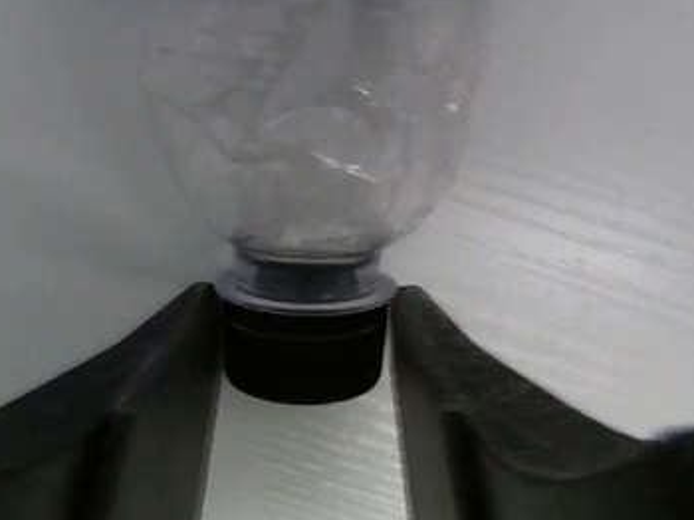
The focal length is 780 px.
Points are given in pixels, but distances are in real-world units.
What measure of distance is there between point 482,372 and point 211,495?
0.266ft

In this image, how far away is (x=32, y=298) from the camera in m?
0.147

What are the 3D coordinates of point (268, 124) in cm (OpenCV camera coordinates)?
(-1.2, -2.0, 11.3)

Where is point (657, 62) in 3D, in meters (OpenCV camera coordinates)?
(0.066, -0.042, 0.164)

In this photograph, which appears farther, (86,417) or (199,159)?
(199,159)

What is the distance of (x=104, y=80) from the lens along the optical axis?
14.5 cm

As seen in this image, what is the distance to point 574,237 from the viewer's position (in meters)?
0.166

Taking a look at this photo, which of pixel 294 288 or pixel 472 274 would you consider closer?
pixel 294 288

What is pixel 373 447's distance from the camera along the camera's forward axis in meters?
0.163

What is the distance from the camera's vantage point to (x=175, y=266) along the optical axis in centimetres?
15.1

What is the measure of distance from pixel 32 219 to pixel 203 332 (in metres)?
0.046

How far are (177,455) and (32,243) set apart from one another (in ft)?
0.198

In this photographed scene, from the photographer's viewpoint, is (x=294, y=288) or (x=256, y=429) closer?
(x=294, y=288)

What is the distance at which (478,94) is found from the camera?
15.8 cm

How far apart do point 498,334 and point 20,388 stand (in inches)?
3.79

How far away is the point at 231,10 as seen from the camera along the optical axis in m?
0.108

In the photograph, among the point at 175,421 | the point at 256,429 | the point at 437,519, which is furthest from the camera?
the point at 256,429

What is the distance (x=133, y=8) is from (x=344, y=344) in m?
0.075

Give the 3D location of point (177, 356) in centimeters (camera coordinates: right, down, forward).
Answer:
(-2.4, 1.3, 10.9)

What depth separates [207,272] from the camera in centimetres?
15.3

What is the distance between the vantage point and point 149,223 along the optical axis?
0.150m

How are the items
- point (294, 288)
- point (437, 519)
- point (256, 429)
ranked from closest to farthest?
point (437, 519) → point (294, 288) → point (256, 429)

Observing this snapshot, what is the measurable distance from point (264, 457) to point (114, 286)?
46 millimetres
